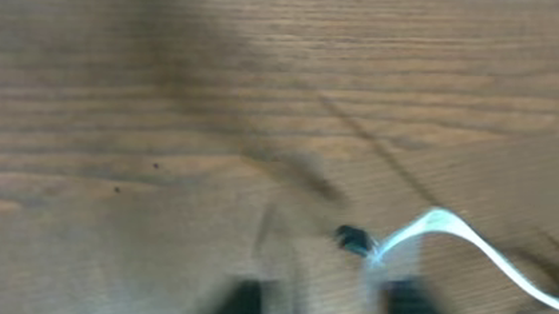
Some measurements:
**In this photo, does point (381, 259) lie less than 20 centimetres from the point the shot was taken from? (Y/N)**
N

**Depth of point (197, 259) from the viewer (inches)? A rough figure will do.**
11 inches

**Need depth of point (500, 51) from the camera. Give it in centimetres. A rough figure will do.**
36 centimetres

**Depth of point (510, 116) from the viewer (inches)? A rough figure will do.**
14 inches

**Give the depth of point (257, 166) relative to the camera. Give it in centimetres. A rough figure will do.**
30 centimetres

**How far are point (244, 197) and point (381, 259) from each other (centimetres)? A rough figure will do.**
11 centimetres

